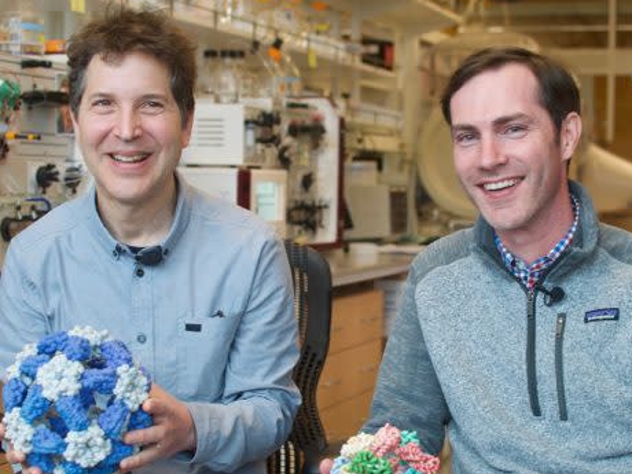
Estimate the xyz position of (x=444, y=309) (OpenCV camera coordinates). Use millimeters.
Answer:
(200, 113, 1843)

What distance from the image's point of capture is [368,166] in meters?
6.29

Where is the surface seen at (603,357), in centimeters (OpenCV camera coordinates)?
(42, 17, 171)

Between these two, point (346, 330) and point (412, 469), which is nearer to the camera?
point (412, 469)

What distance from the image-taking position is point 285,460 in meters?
2.26

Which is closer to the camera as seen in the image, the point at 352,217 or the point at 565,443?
the point at 565,443

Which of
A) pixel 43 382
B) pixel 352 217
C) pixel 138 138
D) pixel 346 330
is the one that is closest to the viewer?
pixel 43 382

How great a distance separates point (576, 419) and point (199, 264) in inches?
27.5

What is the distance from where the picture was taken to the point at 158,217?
6.77 feet

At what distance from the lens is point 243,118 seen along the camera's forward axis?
4156mm

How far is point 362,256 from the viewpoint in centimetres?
519

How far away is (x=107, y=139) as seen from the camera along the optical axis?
1997 millimetres

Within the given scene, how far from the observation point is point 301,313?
7.92ft

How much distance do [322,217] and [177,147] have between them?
2.96m

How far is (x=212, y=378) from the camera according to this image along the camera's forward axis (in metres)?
2.00

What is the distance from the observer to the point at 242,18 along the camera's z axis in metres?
4.70

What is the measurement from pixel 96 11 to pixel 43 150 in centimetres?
73

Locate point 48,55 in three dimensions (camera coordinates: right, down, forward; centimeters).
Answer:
(-75, -51, 333)

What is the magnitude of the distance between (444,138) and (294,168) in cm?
198

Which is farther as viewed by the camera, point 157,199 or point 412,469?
point 157,199

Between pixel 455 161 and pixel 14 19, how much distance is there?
6.14 ft

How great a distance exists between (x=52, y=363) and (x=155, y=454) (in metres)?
0.22

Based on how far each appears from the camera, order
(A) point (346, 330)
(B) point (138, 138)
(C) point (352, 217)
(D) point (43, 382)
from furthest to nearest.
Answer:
(C) point (352, 217) → (A) point (346, 330) → (B) point (138, 138) → (D) point (43, 382)
